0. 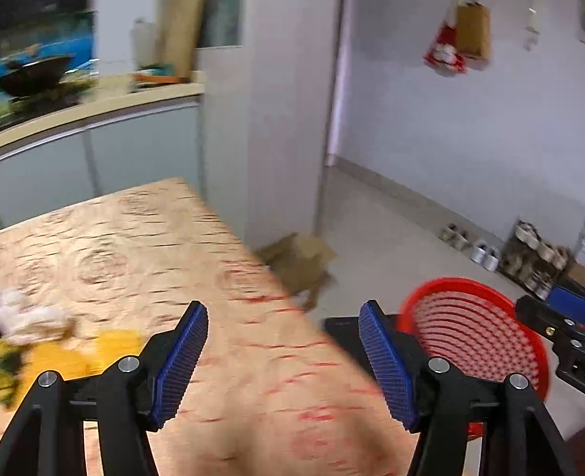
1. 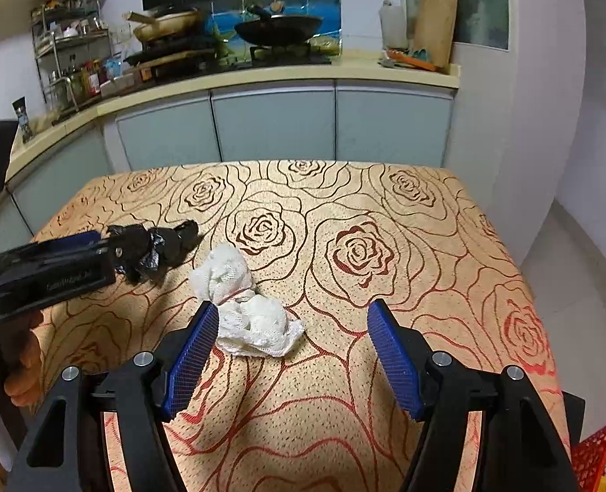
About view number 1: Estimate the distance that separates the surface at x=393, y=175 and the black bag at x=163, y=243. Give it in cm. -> Roughly 28.9cm.
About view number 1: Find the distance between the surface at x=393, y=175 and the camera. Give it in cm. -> Roughly 34.2cm.
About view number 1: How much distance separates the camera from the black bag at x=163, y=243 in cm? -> Roughly 21.7cm.
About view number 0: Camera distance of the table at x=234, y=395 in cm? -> Roughly 19.3cm.
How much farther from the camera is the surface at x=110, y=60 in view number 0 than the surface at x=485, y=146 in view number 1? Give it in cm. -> 38.4cm.
